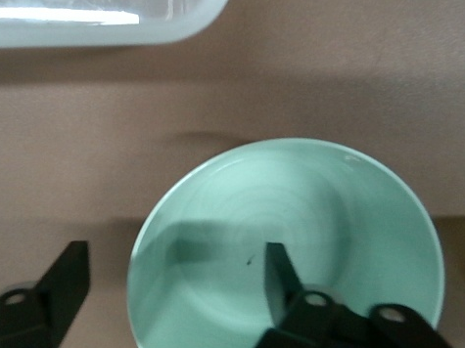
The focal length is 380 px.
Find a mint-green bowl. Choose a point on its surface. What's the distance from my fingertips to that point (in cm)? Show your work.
Where the fingertips would meet: at (176, 271), depth: about 16.4 cm
Mint-green bowl: at (358, 236), depth: about 17.8 cm
Ahead = object depth - fingertip depth = 17.8 - 16.4 = 1.4 cm
Right of the fingertips: about 8.5 cm
Down from the fingertips: about -1.1 cm
Distance = sqrt(ahead^2 + right^2 + down^2) = sqrt(1.4^2 + 8.5^2 + (-1.1)^2) = 8.7 cm
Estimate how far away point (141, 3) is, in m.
0.168
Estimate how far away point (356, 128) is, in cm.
17.9
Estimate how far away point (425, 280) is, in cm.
15.0
